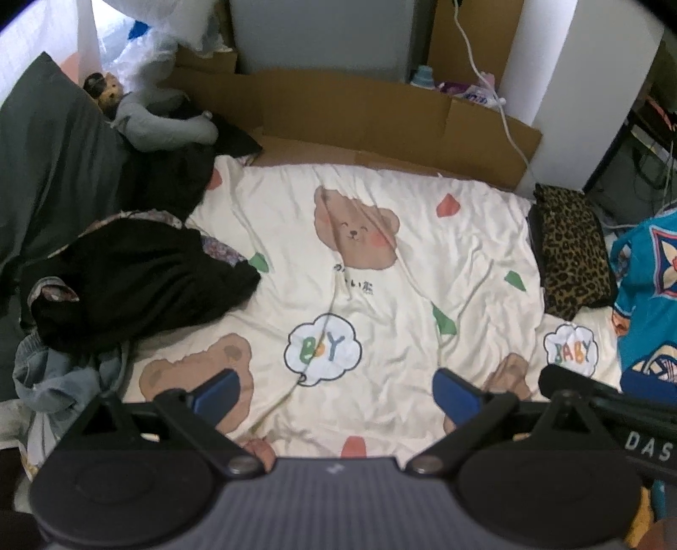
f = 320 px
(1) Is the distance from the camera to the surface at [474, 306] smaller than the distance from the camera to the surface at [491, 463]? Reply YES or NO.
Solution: NO.
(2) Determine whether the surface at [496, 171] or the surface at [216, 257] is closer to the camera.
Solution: The surface at [216, 257].
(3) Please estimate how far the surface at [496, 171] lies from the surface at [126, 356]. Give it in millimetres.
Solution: 921 mm.
